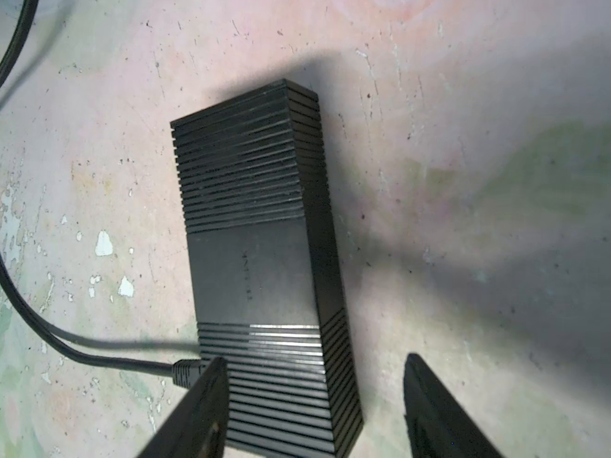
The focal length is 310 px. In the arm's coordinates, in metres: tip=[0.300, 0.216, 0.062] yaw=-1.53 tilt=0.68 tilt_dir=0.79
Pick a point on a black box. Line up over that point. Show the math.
Black box: at (268, 291)
Spot straight below the gripper: (361, 318)
Error right in the image ≈ -0.028 m
Error up in the image ≈ 0.014 m
Image right, in the arm's axes = (cos(yaw), sin(yaw)) = (cos(-1.53), sin(-1.53)) = (0.041, -0.999)
Image up, in the arm's axes = (-sin(yaw), cos(yaw)) = (0.999, 0.041)
Move = error right × image right + error up × image up = -0.028 × (0.041, -0.999) + 0.014 × (0.999, 0.041) = (0.013, 0.029) m
Target = tip + move = (0.300, 0.216) + (0.013, 0.029) = (0.313, 0.245) m
Length of the move = √(0.013² + 0.029²) = 0.032 m
Already lined up (within 0.02 m)? 0.032 ≥ 0.02, so no
